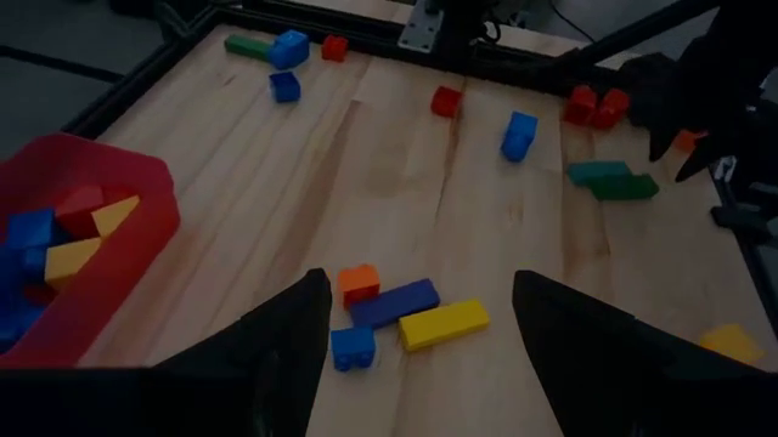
How is the yellow bar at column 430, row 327 positioned relative to the camera? Give its x, y, z in millimetres, where the axes are x right, y down, z forward. [32, 87, 324]
